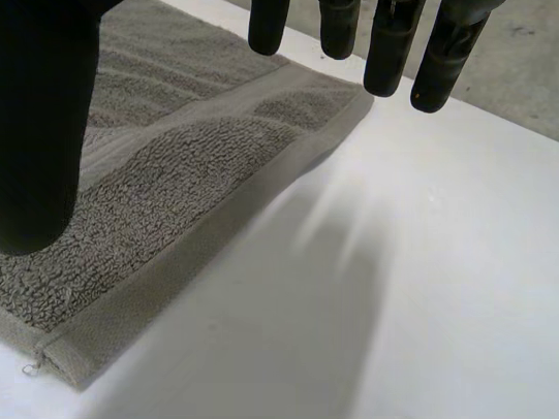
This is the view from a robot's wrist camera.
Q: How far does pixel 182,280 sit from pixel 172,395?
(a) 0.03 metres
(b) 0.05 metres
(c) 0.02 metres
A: b
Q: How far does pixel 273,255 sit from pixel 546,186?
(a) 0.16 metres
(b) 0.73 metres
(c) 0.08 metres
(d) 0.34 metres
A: d
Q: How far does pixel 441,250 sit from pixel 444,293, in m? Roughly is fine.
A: 0.04 metres
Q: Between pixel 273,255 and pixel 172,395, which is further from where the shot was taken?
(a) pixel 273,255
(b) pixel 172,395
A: a
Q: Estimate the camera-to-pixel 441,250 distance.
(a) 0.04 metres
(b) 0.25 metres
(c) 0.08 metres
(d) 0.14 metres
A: b
